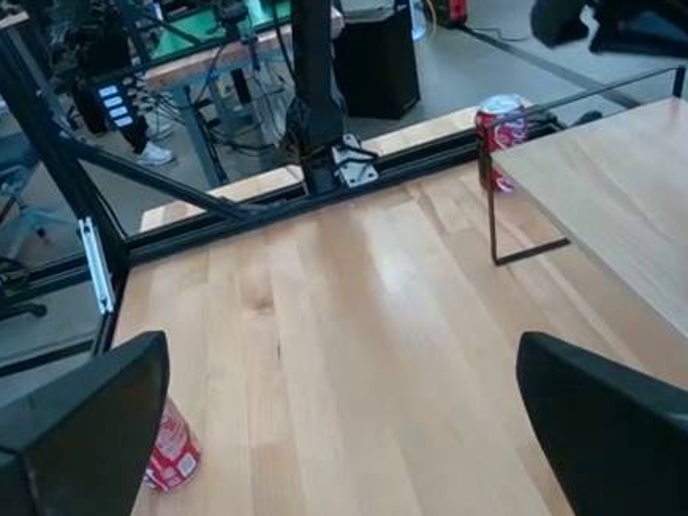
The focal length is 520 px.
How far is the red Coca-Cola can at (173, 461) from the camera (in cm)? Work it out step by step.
Actual span: about 6.6 cm
Edge pixels: (165, 490), (185, 421)
Apparent span = sqrt((185 - 165)^2 + (490 - 421)^2) = 72 px
Depth = focal length * actual span / apparent span = 520 * 6.6 / 72 = 47.7 cm
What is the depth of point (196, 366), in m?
0.63
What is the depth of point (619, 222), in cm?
40.2
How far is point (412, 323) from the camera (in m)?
0.58
